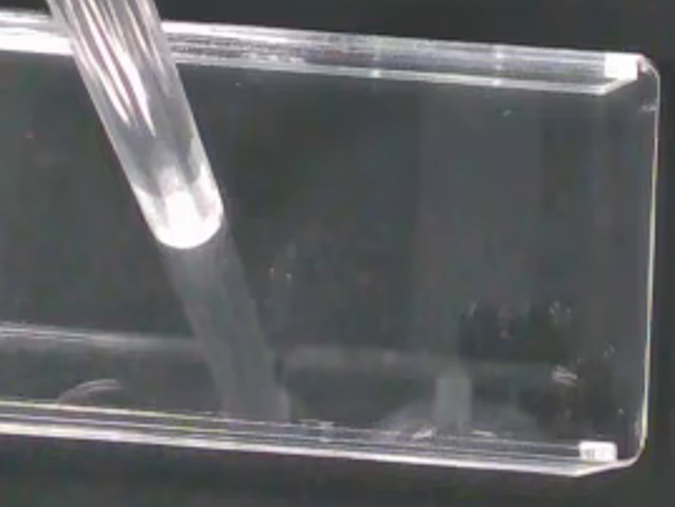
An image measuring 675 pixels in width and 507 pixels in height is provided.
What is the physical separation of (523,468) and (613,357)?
0.101 ft

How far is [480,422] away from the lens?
0.312 m

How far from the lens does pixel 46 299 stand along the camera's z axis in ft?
1.083

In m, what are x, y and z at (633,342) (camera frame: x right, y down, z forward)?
(0.062, 0.019, 0.316)

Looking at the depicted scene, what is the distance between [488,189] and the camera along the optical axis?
1.095ft

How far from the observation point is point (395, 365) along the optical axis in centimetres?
31.8

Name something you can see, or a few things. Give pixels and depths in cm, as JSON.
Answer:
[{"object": "base plate", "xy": [483, 237], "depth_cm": 32.9}]

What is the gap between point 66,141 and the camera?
1.135 feet

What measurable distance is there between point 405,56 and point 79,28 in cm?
10.9

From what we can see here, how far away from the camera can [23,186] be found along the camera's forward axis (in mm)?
342

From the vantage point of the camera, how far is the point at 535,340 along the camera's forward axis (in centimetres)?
31.8

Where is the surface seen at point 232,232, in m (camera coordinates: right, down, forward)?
(-0.023, -0.005, 0.334)

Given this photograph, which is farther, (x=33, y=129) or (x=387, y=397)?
(x=33, y=129)

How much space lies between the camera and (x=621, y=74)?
0.343 metres

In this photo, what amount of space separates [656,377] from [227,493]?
9.1 centimetres

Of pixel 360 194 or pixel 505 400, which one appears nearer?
pixel 505 400

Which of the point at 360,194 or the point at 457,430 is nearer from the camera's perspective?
the point at 457,430

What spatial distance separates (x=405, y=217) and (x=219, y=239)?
40 millimetres
